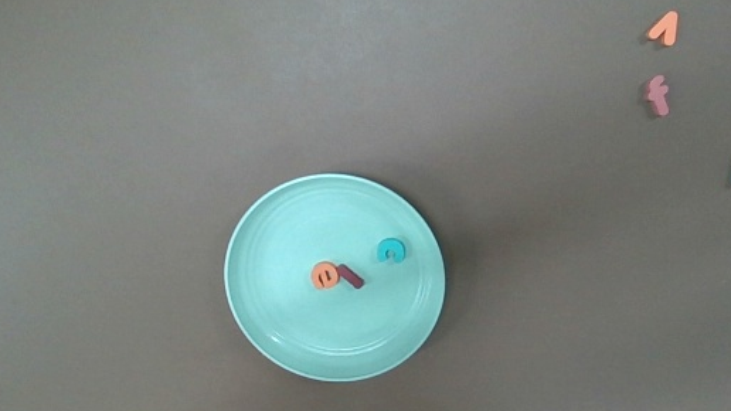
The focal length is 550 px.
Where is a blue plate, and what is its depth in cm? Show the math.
Pixel: (342, 332)
Endpoints: (224, 277), (444, 277)
Span in the image = 444 - 224 = 220 px
Physical span: about 19.7 cm
Depth = focal length * physical span / span in the image = 550 * 19.7 / 220 = 49.2 cm
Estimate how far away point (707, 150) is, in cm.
47.6
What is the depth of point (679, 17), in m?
0.44
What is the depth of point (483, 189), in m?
0.49
